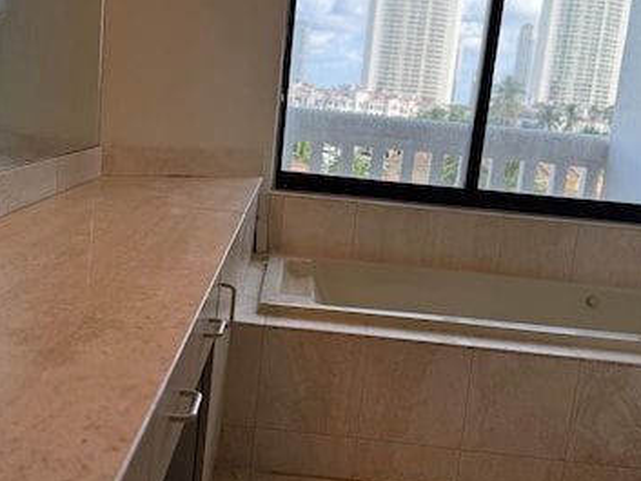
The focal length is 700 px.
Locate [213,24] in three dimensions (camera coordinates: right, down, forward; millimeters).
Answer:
(-421, -847, 2707)

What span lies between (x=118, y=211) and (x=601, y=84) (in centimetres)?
233

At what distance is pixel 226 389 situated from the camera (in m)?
2.22

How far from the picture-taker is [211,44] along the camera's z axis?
272cm

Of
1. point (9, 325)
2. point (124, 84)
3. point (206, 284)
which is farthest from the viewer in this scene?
point (124, 84)

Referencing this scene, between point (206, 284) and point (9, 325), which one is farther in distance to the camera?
point (206, 284)

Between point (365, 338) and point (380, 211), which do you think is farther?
point (380, 211)

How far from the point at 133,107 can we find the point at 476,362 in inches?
62.6

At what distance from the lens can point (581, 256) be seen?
122 inches

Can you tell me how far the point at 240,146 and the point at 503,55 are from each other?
1.24m

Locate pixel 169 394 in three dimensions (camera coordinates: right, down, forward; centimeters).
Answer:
(-19, 20, 88)

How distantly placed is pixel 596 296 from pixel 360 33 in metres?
1.53

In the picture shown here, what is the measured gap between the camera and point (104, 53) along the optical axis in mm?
2648

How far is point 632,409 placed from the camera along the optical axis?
229cm

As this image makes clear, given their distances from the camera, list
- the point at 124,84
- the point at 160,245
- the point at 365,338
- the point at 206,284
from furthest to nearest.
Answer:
the point at 124,84, the point at 365,338, the point at 160,245, the point at 206,284

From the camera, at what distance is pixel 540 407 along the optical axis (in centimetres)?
228

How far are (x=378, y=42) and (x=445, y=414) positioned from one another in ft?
5.34

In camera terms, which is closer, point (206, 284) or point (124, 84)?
point (206, 284)

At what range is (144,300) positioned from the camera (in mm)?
1063

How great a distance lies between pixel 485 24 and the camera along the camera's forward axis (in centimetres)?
306

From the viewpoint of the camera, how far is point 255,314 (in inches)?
90.2

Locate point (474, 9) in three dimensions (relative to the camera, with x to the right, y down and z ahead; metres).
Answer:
(0.67, -1.00, 3.05)

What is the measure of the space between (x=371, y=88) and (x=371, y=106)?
79 millimetres
